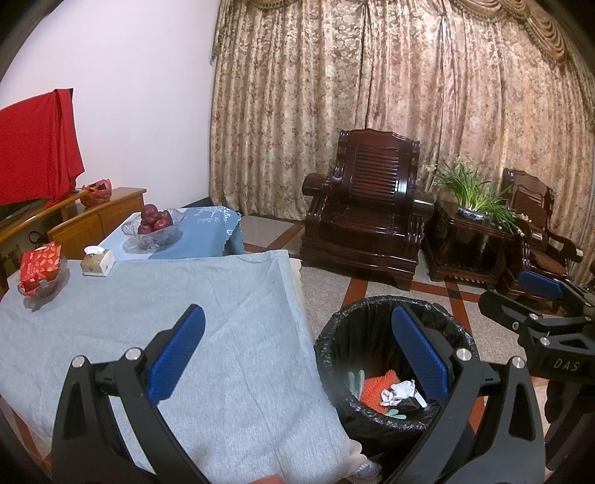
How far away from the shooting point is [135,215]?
106.5cm

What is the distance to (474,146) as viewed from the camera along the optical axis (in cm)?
145.6

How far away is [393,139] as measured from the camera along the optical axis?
5.494ft

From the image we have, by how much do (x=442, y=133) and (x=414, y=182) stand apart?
0.56 metres

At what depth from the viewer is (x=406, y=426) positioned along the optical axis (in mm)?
227

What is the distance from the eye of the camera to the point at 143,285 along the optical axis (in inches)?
21.03

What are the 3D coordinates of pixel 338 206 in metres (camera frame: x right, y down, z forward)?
(0.318, -0.302, 1.784)

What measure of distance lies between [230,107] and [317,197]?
1673 millimetres

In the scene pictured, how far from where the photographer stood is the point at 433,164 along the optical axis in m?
1.66

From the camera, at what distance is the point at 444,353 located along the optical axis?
0.07 metres

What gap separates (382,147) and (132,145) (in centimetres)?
219.3

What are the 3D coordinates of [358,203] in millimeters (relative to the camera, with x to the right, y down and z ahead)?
(505, -346, 1869)

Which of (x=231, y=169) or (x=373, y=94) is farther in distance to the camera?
(x=231, y=169)

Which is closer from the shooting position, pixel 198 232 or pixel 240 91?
pixel 198 232

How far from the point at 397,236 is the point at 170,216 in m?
1.23

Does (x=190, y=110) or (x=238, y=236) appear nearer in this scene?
(x=238, y=236)

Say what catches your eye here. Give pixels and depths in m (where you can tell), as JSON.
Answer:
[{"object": "glass dish", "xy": [48, 288]}, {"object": "small tissue box", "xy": [97, 261]}, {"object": "table", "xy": [112, 324], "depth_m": 0.386}]

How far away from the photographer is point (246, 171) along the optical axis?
7.884 feet
